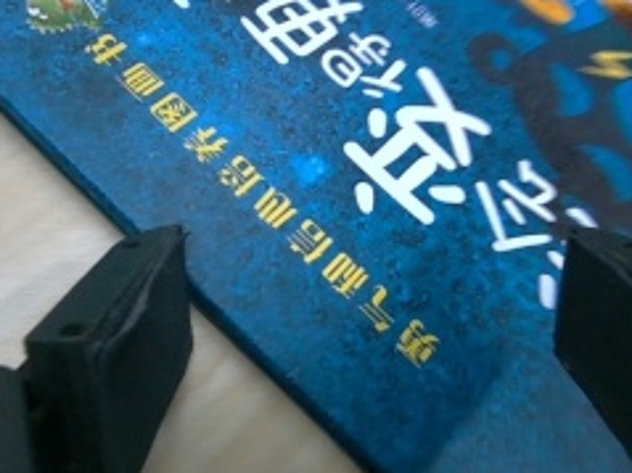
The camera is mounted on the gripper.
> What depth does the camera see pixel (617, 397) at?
Around 79 millimeters.
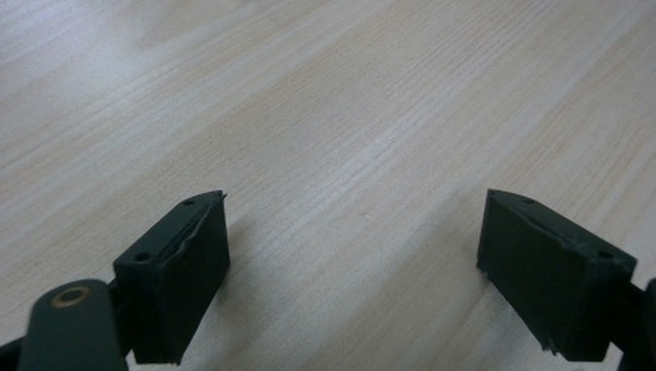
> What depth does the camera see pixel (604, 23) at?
Around 150 millimeters.
